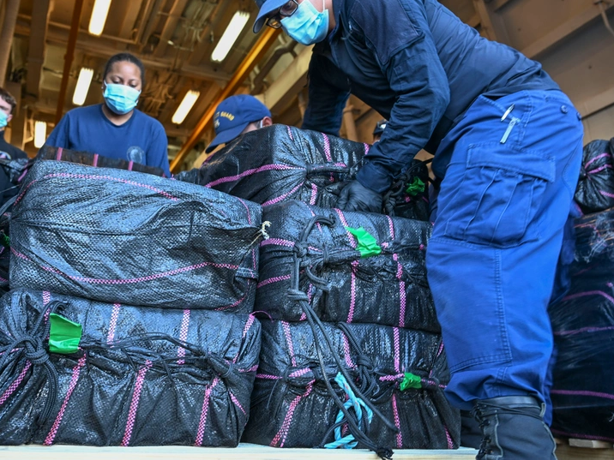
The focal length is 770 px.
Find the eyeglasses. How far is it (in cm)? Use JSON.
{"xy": [285, 8], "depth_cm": 175.1}
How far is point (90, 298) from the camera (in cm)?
133.8
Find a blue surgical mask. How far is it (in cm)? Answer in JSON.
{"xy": [307, 22], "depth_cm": 172.5}
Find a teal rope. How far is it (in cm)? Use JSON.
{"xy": [358, 413], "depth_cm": 141.2}
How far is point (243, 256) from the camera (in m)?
1.430
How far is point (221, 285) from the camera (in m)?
1.418
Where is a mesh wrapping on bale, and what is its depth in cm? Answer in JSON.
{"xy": [103, 374], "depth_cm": 129.7}
